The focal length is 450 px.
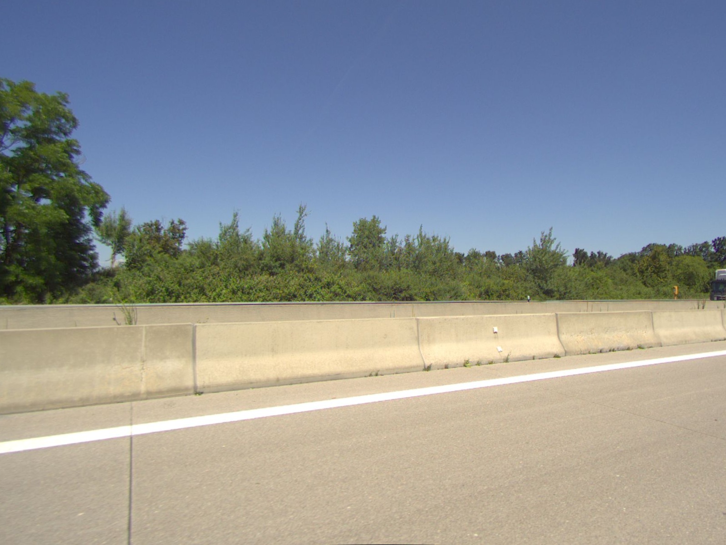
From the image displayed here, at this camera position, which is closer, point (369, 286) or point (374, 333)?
point (374, 333)

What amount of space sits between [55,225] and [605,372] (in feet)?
91.9

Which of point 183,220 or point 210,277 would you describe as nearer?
point 210,277

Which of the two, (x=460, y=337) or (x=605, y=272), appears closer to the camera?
(x=460, y=337)

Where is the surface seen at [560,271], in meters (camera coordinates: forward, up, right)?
(44.35, 0.05, 20.10)

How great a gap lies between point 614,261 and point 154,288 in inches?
2253

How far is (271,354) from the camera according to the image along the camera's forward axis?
6311 millimetres

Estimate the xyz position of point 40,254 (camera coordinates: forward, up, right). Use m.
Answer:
(26.59, 0.97, -18.34)

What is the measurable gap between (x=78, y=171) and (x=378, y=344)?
94.6 ft

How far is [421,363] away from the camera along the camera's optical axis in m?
7.36

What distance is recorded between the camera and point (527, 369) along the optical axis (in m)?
7.16

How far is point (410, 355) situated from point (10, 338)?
513 centimetres

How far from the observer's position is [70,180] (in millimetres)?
25891

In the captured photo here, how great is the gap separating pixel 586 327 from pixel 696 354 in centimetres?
212

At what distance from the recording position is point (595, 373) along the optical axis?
22.7 ft

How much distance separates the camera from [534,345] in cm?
864

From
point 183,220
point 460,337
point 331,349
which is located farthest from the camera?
point 183,220

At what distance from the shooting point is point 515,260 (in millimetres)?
45383

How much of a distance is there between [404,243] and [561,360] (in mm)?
36766

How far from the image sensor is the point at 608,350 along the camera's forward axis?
9022mm

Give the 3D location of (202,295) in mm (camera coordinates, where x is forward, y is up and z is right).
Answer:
(29321, -1427, -10261)

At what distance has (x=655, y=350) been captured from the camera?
9.02 metres

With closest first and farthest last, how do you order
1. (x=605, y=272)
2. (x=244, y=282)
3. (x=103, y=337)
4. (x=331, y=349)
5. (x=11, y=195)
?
(x=103, y=337), (x=331, y=349), (x=11, y=195), (x=244, y=282), (x=605, y=272)
